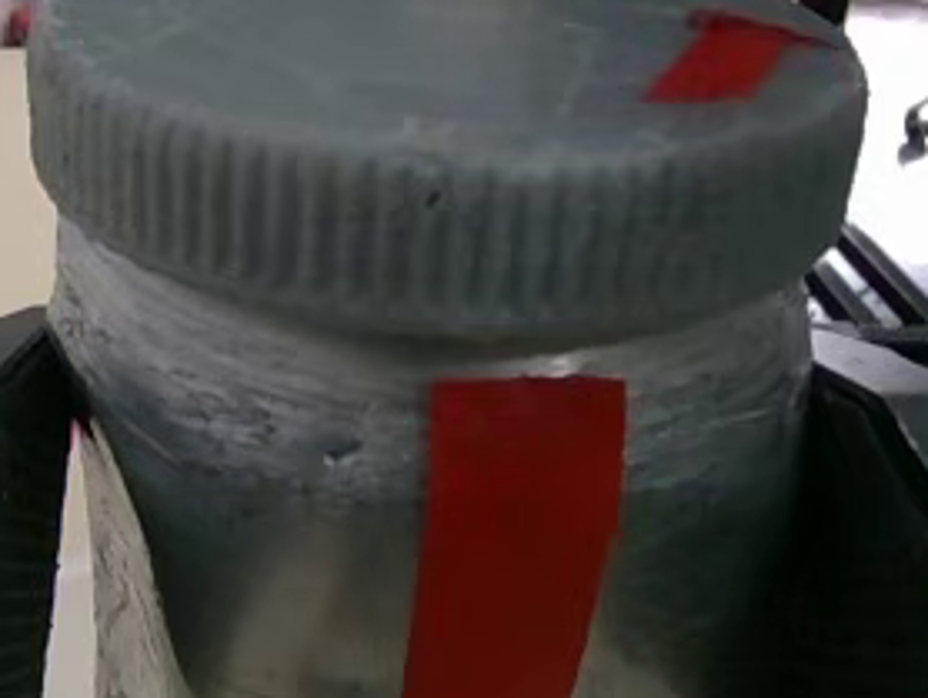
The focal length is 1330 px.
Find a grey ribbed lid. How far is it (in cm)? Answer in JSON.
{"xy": [382, 121], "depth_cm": 6.4}
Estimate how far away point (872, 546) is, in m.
0.07
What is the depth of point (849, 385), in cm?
7.9
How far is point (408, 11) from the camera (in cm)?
8.2
